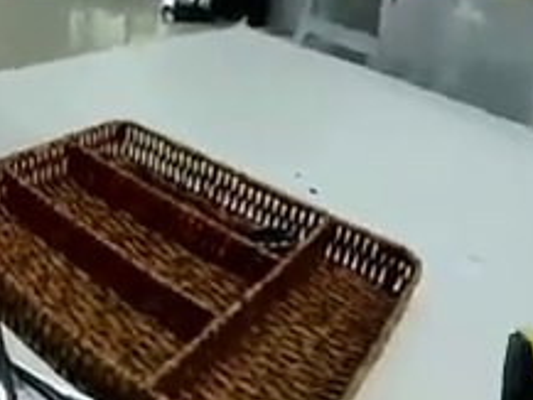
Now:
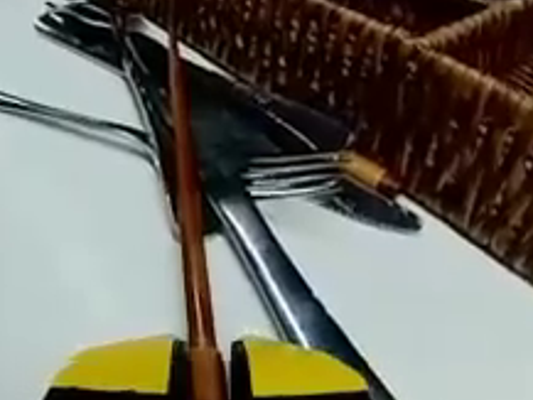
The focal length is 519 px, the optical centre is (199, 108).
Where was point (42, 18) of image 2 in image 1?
out of view
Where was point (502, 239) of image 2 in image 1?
out of view
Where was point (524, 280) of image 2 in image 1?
out of view
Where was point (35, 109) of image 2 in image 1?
out of view
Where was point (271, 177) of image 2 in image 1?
out of view
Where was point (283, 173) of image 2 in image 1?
out of view
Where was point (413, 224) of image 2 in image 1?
out of view
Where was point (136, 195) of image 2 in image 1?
out of view
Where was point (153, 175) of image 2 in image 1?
out of view
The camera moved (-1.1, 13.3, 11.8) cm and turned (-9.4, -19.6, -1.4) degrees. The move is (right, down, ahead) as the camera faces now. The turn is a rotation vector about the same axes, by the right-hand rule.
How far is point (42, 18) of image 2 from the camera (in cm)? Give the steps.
Match in image 1: out of view, so can't triangulate
Depth by eye ≈ 28.5 cm
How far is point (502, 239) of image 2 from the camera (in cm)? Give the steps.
Match in image 1: out of view, so can't triangulate
Depth by eye ≈ 14.3 cm
